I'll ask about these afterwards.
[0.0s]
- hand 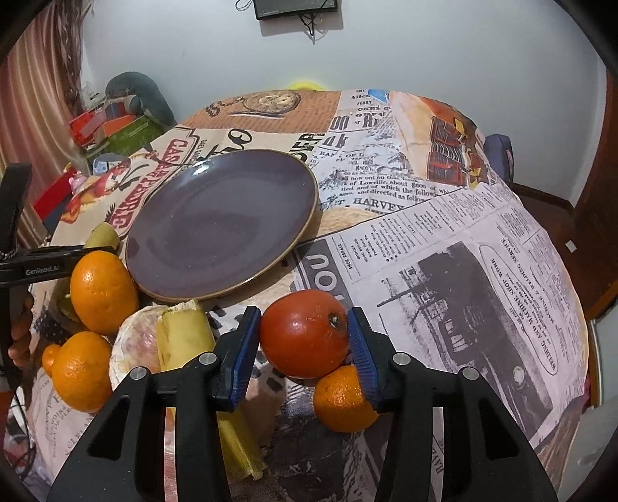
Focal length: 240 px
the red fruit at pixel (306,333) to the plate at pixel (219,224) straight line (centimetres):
14.8
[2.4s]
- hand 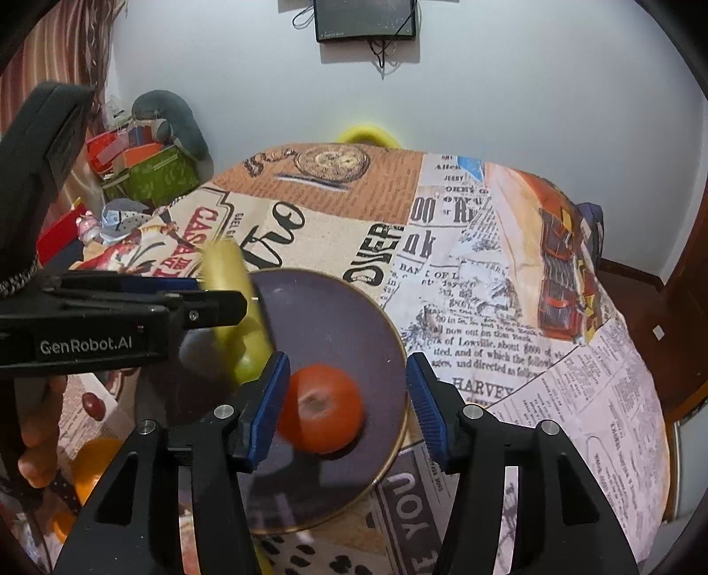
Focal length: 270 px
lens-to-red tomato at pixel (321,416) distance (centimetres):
11.9
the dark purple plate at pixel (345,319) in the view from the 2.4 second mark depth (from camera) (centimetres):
19.3
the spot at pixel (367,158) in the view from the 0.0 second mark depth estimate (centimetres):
28.6
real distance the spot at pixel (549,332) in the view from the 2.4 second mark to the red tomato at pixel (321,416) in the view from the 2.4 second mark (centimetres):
20.4
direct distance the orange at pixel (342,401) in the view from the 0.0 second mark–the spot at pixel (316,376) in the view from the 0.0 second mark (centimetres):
2.0
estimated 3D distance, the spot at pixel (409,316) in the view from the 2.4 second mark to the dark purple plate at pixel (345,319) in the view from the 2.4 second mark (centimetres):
6.3
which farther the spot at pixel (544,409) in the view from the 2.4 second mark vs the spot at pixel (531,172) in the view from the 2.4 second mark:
spot at pixel (531,172) in the view from the 2.4 second mark
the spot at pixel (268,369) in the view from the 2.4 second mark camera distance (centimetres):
10.1
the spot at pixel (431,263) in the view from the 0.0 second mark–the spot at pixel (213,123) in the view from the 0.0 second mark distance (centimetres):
47.5
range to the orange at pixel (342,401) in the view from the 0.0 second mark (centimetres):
9.8
